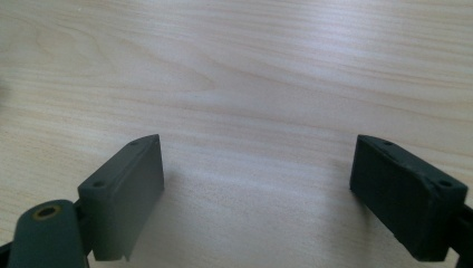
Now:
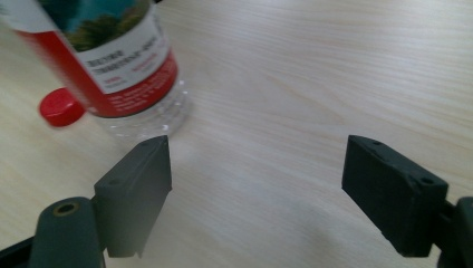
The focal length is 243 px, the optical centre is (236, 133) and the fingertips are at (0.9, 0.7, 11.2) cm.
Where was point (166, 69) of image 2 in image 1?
out of view
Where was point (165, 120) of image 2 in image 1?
out of view
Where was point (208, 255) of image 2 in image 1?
out of view
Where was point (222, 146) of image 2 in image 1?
[47, 142]
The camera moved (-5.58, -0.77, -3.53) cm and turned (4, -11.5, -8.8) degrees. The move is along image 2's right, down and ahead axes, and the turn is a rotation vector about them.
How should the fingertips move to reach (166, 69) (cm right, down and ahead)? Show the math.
Match in image 1: out of view, so can't triangulate
Estimated depth ≈ 13.5 cm
Right of the camera = (x − centre x) × depth ÷ focal length = (166 − 236) × 13.5 ÷ 243 = -3.9 cm
Down from the camera = (y − centre y) × depth ÷ focal length = (69 − 133) × 13.5 ÷ 243 = -3.6 cm
From the fingertips = (right, down, depth) − fingertips = (-3.9, -3.6, 13.5) − (0.9, 0.7, 11.2) = (-4.8, -4.3, 2.3) cm
Would closing now pinch that exact spot? no
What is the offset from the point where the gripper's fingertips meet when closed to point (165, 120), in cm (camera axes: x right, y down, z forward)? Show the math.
Match in image 1: out of view, so can't triangulate
Estimated depth ≈ 15.6 cm
Right of the camera = (x − centre x) × depth ÷ focal length = (165 − 236) × 15.6 ÷ 243 = -4.6 cm
Down from the camera = (y − centre y) × depth ÷ focal length = (120 − 133) × 15.6 ÷ 243 = -0.8 cm
From the fingertips = (right, down, depth) − fingertips = (-4.6, -0.8, 15.6) − (0.9, 0.7, 11.2) = (-5.5, -1.5, 4.4) cm
Would closing now pinch that exact spot? no
